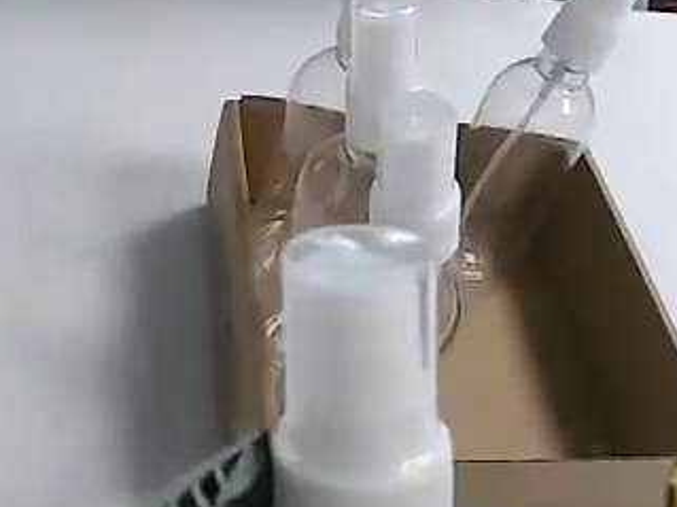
Can you tell how far the point at x=663, y=408 is from the camera?
Answer: 31.8 cm.
Any idea how far the point at x=391, y=331 is from the point at x=663, y=408?
Answer: 23.6 cm.
depth check: the point at x=391, y=331 vs the point at x=51, y=499, which is farther
Answer: The point at x=51, y=499.
For the log: distance between the point at x=342, y=438 and the point at x=580, y=287?
Answer: 27.2 cm.
Give an estimate of the distance between the point at x=126, y=365 and the point at x=58, y=486.
Answer: 4.8 cm.
